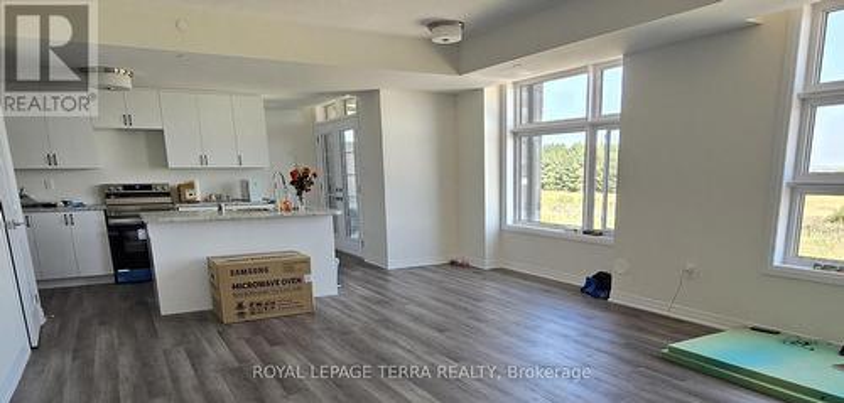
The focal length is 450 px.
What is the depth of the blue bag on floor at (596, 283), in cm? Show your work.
Opposite edges: (581, 287), (611, 287)
Actual span ≈ 30.4 cm
Span in the image = 611 − 581 = 30 px
Distance = focal length × actual span / span in the image = 450 × 30.4 / 30 = 456.0 cm
